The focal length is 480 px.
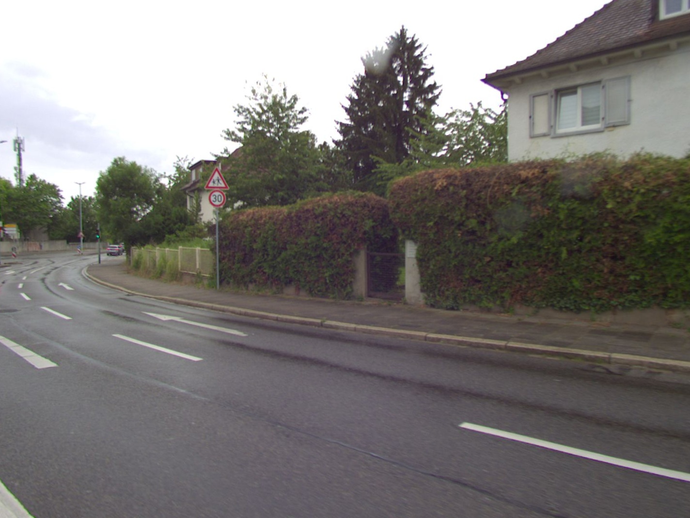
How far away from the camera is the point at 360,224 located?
38.5ft

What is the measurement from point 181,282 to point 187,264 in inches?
33.2

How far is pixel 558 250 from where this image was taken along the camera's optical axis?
8795mm

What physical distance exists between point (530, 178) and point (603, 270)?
1901 millimetres

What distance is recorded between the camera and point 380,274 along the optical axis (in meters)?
12.3

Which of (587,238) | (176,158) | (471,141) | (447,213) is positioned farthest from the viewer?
(176,158)

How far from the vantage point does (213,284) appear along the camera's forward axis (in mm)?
16550

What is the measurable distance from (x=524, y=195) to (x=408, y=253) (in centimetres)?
300

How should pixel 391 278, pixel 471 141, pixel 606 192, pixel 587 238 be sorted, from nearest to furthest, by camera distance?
pixel 606 192 < pixel 587 238 < pixel 391 278 < pixel 471 141

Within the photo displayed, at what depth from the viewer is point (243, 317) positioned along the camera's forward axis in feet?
37.2

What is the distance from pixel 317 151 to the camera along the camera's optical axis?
1859 centimetres

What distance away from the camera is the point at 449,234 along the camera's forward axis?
10066 millimetres

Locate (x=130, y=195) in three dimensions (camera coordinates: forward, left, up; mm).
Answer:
(36776, 16957, 4867)

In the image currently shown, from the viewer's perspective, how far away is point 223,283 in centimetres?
1699

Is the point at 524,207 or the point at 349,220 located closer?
the point at 524,207

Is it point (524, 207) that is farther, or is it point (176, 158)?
point (176, 158)

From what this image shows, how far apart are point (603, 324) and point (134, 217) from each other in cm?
3615

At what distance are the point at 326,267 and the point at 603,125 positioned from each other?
867 cm

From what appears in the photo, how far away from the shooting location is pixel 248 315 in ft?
37.4

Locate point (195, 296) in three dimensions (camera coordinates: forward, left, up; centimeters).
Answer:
(1558, 496, -119)

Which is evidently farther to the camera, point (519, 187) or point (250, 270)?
point (250, 270)

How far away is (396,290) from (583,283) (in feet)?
16.6

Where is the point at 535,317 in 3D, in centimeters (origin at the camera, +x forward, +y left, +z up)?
(930, -349, -105)
